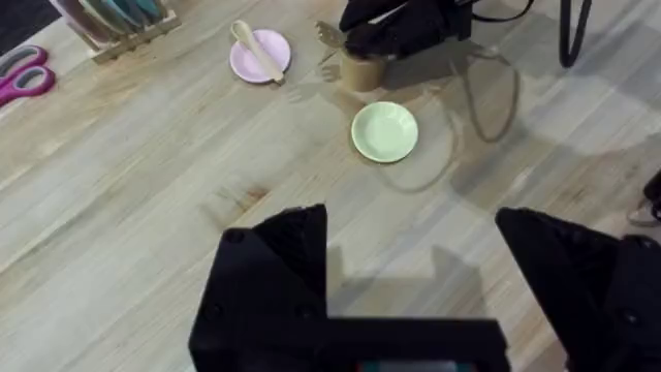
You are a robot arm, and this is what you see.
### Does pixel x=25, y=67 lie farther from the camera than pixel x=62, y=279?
Yes

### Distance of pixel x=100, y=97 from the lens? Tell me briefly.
It's roughly 0.498 meters from the lens.

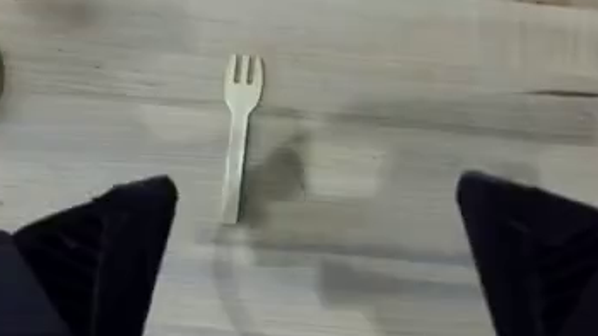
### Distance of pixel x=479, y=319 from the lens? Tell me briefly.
It's roughly 0.416 meters from the lens.

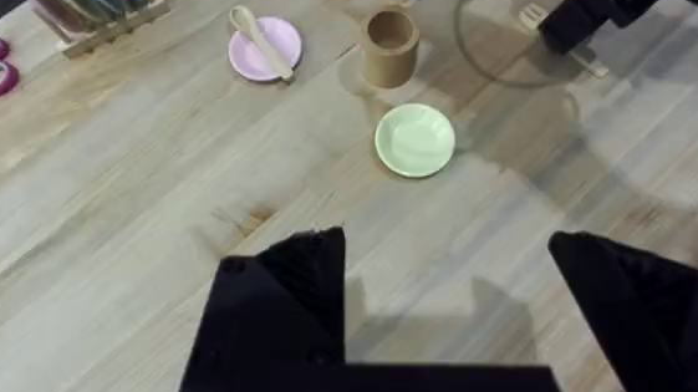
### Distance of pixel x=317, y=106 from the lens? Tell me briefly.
It's roughly 0.484 meters from the lens.

